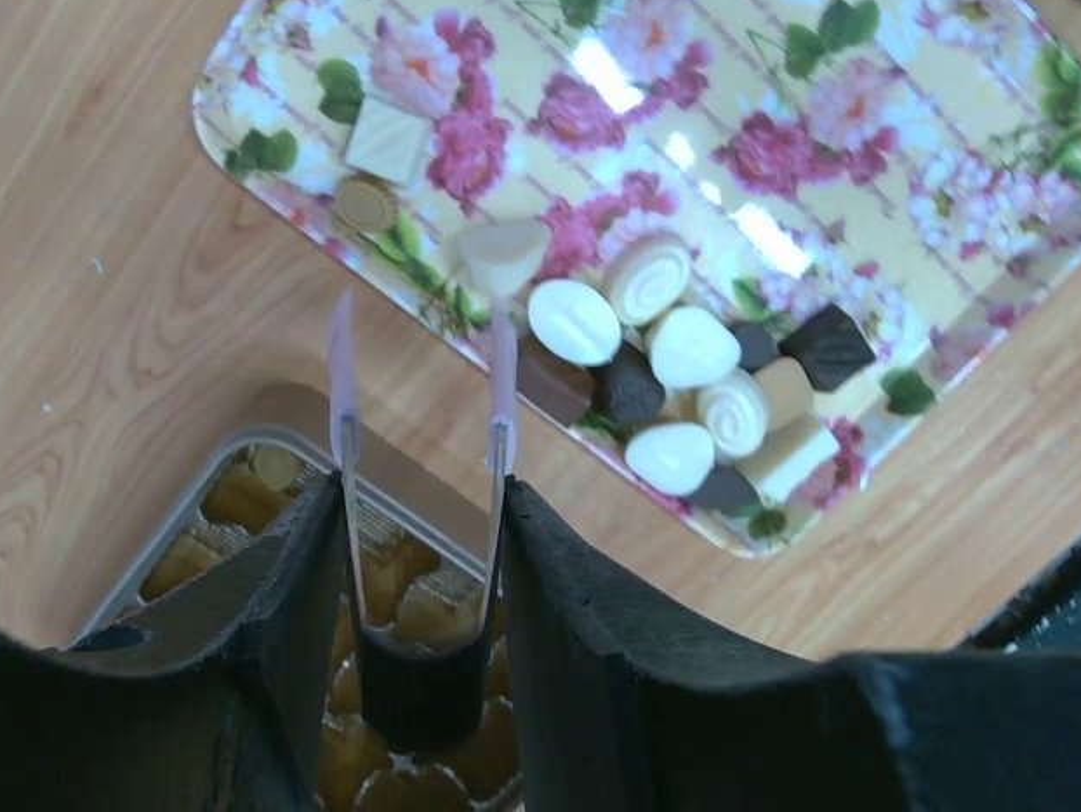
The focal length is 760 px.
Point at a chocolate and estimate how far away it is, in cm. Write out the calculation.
Location: (828, 343)
Edge pixels: (804, 370), (857, 327)
Size in pixels = sqrt((857 - 804)^2 + (370 - 327)^2) = 68 px
True size: about 2.7 cm
Distance = focal length * true size / size in pixels = 760 * 2.7 / 68 = 30.2 cm
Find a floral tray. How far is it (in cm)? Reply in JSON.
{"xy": [857, 129], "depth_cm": 27.7}
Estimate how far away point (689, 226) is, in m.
0.286
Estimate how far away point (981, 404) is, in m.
0.316
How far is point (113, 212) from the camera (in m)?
0.285
